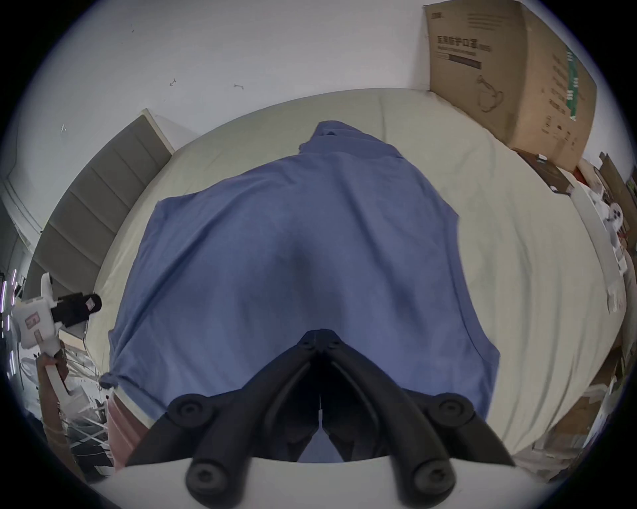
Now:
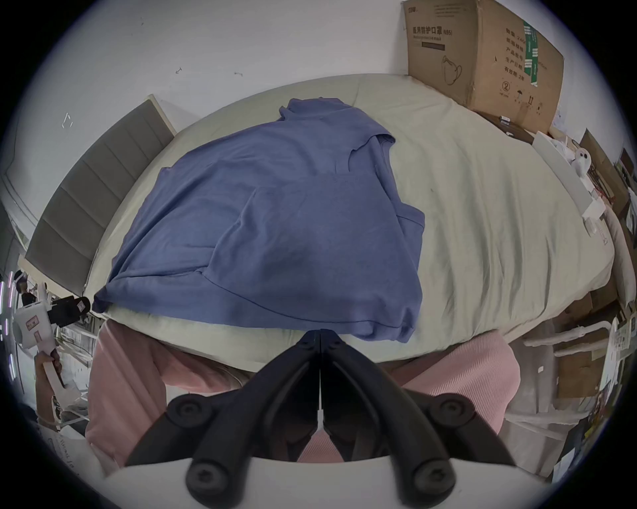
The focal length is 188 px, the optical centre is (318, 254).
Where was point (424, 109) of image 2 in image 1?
[471, 155]
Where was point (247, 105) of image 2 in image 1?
[249, 126]
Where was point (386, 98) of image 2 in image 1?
[423, 132]
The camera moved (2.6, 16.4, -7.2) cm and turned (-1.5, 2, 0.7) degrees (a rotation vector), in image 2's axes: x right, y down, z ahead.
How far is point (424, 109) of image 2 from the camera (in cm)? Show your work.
Same point in image 1: (471, 155)
Lens distortion: too large to triangulate
Depth ≈ 34.4 cm
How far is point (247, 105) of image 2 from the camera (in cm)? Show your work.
Same point in image 1: (249, 126)
Lens distortion: too large to triangulate
Depth ≈ 62.2 cm
